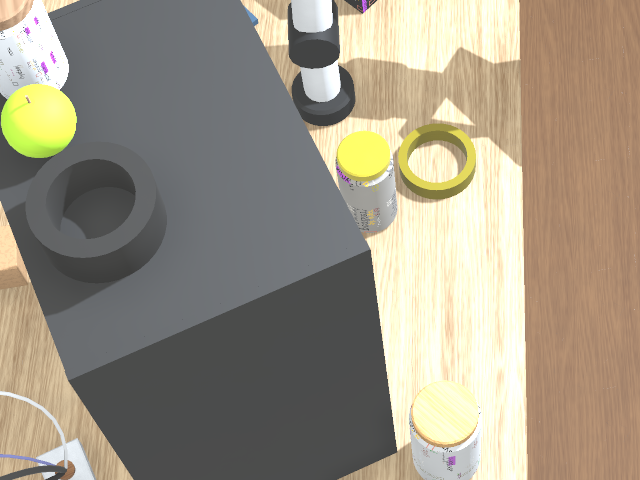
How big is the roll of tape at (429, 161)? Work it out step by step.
True size ~ 9.5 cm
Edge pixels: (399, 161), (475, 161)
Size in the image = 475 - 399 = 76 px
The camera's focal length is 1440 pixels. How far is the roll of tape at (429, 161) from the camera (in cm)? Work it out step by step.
Depth = focal length * true size / size in the image = 1440 * 9.5 / 76 = 180.0 cm
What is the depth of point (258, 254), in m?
1.208
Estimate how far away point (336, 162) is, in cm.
170.1
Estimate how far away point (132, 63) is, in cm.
131.0
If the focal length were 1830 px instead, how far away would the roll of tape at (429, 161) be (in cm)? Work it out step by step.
Depth = focal length * true size / size in the image = 1830 * 9.5 / 76 = 228.8 cm
